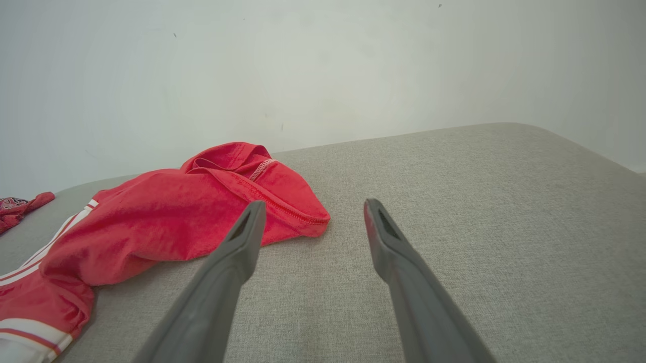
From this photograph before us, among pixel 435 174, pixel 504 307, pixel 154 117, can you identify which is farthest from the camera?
pixel 154 117

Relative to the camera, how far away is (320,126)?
0.625 meters

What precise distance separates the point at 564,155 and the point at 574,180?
7.0cm

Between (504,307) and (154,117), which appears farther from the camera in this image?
(154,117)

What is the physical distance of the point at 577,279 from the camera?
171mm

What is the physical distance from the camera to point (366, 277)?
20.3 cm

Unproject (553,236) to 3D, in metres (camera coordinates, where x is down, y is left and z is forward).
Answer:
(0.030, -0.195, 0.204)

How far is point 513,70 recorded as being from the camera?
1.756 ft

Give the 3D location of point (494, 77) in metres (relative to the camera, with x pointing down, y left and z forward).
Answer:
(-0.281, -0.386, 0.544)

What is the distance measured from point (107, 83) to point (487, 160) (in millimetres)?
837

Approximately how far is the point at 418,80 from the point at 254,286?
1.853 ft

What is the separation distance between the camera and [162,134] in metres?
0.655

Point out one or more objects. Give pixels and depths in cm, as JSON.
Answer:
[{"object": "garment", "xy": [192, 217], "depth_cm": 23.9}]

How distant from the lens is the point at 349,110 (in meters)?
0.600

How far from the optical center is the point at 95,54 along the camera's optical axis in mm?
559

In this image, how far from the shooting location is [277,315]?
0.625 ft

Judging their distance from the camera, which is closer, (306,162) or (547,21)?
(306,162)

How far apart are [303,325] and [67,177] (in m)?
0.978
